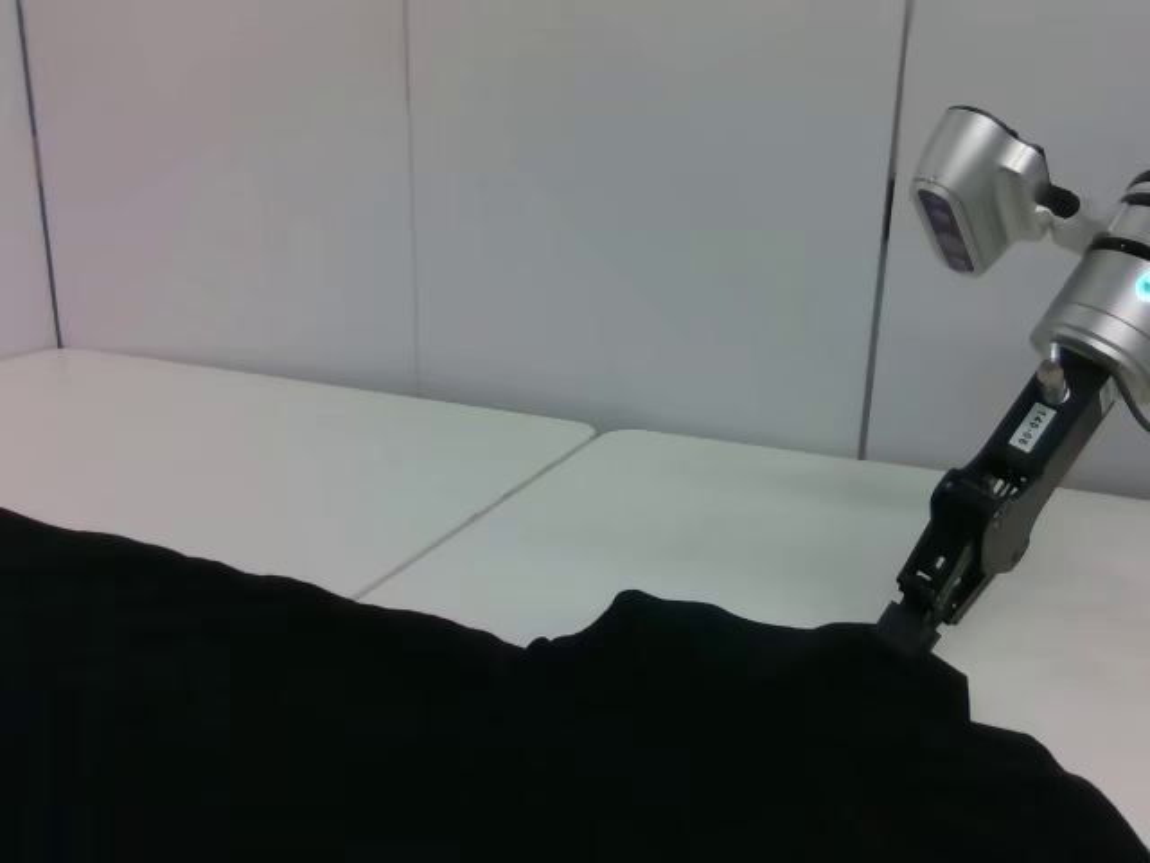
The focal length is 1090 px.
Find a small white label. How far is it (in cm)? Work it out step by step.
Pixel: (1039, 418)
Edges: (1018, 449), (1047, 406)
Apparent size = sqrt((1047 - 1018)^2 + (449 - 406)^2) = 52 px
Actual size: about 2.3 cm
Depth = focal length * actual size / apparent size = 1090 * 2.3 / 52 = 48.2 cm
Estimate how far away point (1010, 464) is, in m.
0.492
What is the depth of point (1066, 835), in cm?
37.5
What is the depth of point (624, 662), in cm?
49.1
